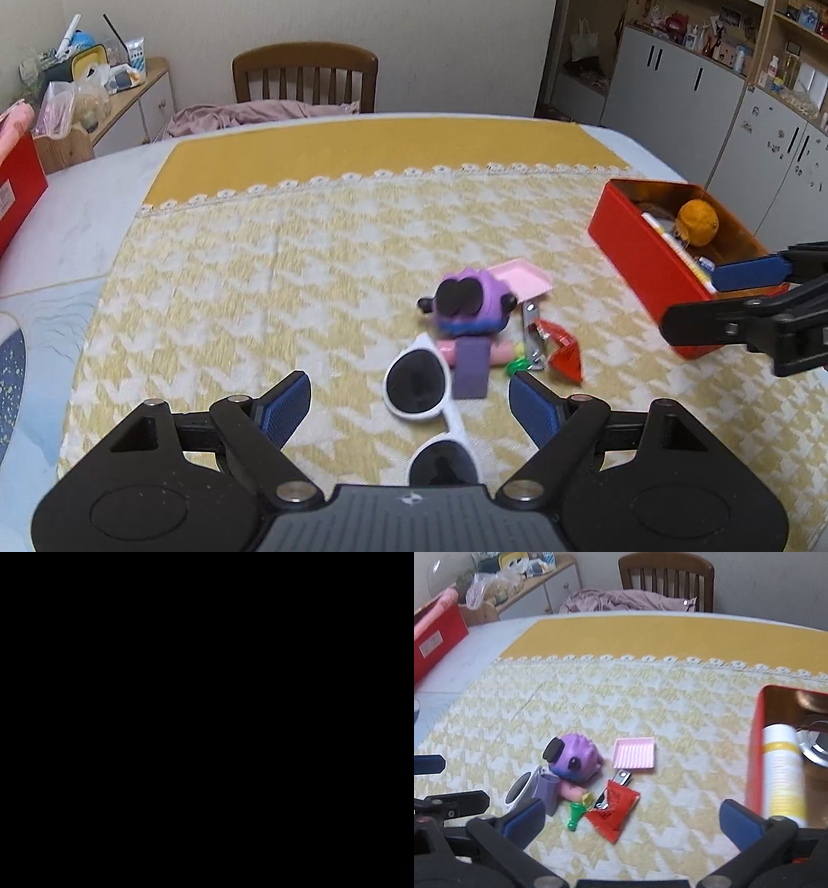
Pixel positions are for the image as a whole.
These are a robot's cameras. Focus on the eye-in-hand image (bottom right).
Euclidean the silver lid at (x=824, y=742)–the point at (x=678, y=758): 16 centimetres.
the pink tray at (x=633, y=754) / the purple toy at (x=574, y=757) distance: 7 centimetres.
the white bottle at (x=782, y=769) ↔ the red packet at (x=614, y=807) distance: 15 centimetres.
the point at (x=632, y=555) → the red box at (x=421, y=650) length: 89 centimetres.
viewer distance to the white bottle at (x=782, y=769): 20 centimetres.
